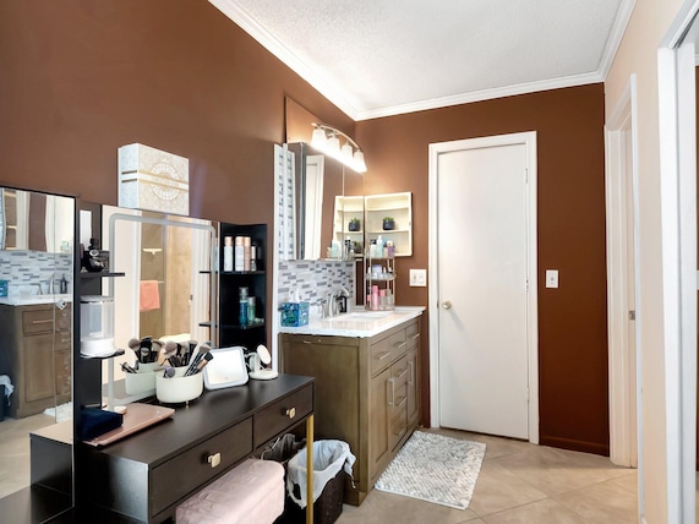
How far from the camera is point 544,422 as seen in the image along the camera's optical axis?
2788mm

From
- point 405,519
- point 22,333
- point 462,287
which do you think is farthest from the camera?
point 462,287

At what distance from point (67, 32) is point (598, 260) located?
301 cm

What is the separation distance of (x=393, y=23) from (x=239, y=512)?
234 cm

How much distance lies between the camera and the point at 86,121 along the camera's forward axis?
1377 mm

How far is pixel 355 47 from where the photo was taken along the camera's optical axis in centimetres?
236

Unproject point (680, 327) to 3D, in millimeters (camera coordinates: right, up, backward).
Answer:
(1227, -243, -1417)

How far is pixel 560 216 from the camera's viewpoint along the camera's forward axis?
9.01 ft

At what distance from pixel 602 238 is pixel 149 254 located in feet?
8.90

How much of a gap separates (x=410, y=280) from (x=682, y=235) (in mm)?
1958

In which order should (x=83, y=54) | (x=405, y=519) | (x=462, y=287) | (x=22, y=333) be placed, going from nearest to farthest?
(x=22, y=333) < (x=83, y=54) < (x=405, y=519) < (x=462, y=287)

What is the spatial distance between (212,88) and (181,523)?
5.83ft

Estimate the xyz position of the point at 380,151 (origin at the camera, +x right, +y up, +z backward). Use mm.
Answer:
(264, 940, -3342)

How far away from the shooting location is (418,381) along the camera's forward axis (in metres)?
3.02

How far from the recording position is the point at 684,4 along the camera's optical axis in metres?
1.21

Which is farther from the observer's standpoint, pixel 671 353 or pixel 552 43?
pixel 552 43

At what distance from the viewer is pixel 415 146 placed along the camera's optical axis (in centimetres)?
322

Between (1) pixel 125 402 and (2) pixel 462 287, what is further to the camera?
(2) pixel 462 287

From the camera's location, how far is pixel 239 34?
2083mm

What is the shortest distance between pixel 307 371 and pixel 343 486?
63 centimetres

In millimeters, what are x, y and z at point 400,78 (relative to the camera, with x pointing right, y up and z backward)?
(365, 1290, -2769)

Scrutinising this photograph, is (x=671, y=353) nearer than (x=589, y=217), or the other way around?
(x=671, y=353)

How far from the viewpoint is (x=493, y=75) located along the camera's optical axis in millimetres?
2708
